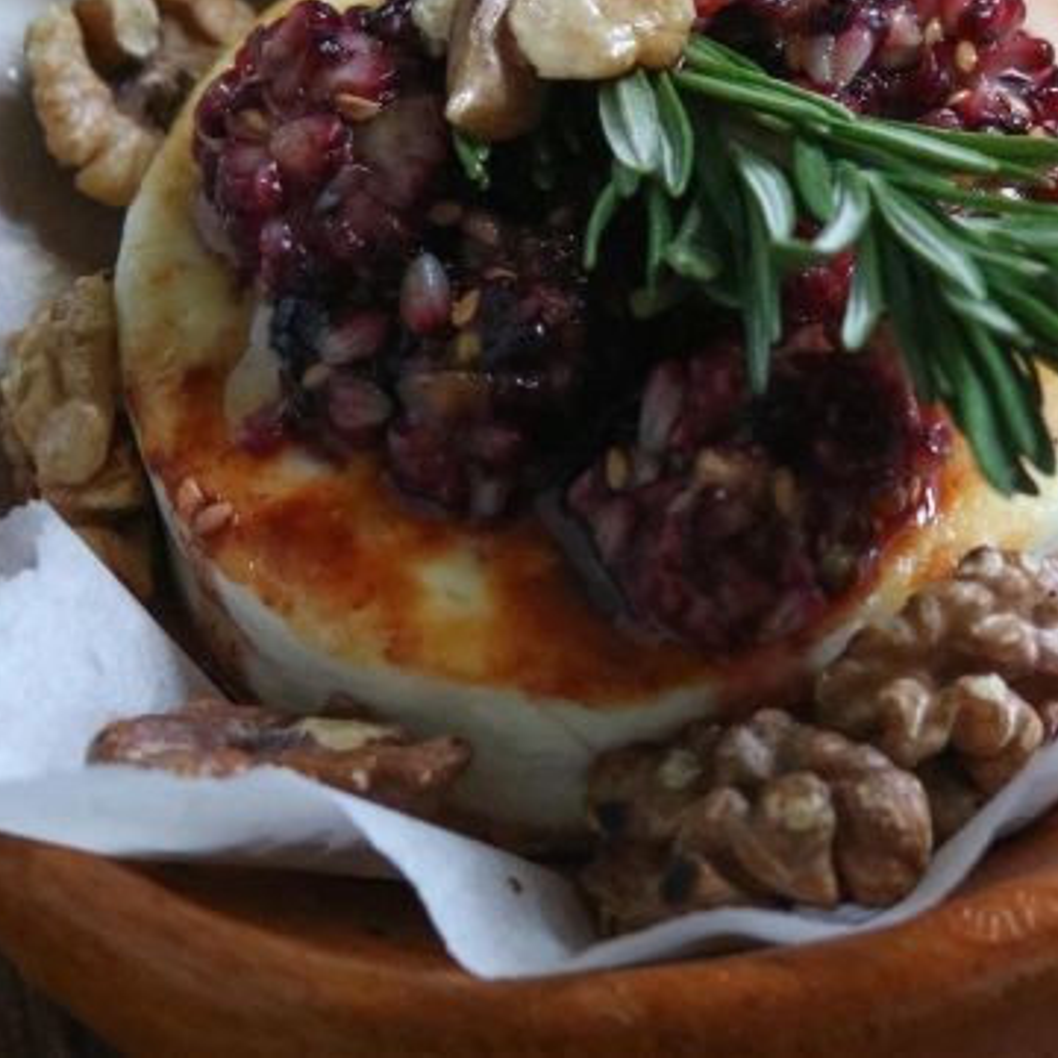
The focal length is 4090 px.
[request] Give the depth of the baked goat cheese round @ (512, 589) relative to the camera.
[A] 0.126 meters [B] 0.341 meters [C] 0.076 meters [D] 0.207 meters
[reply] B
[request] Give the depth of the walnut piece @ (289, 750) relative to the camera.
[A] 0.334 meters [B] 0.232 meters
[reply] A
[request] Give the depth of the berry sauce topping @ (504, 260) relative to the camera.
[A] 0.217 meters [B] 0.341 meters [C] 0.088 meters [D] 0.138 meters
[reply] B
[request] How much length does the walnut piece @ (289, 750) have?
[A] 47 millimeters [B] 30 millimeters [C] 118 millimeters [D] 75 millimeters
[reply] B
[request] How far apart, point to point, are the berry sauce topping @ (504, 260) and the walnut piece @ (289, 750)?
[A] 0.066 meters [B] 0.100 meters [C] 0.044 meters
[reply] C
